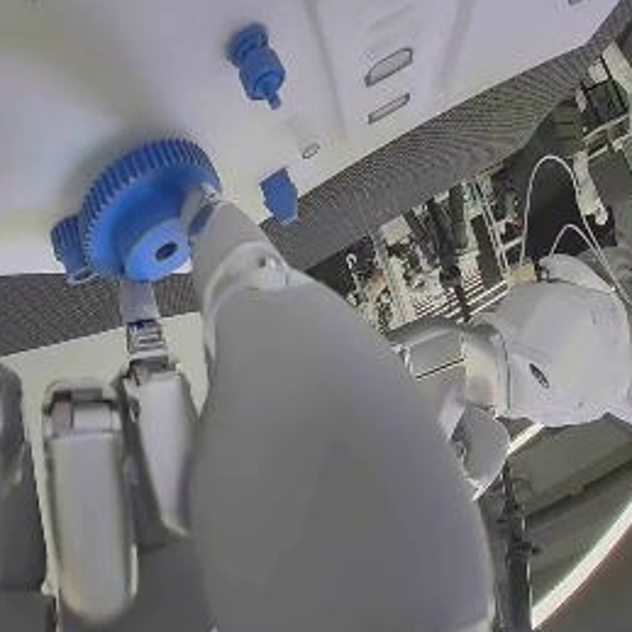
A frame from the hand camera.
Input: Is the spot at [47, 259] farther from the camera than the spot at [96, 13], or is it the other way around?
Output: The spot at [47, 259]
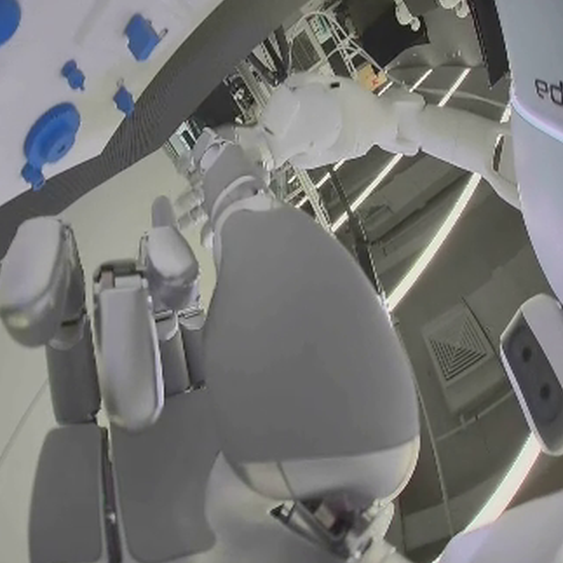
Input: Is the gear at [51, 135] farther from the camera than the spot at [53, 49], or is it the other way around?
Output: The gear at [51, 135]
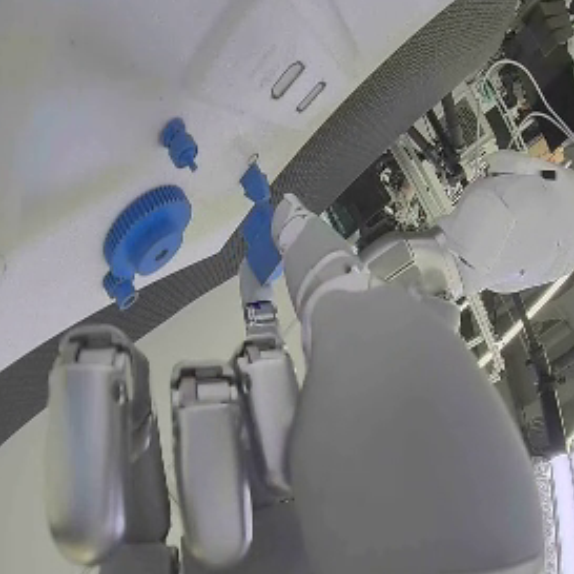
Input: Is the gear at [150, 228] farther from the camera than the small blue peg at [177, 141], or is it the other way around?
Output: The gear
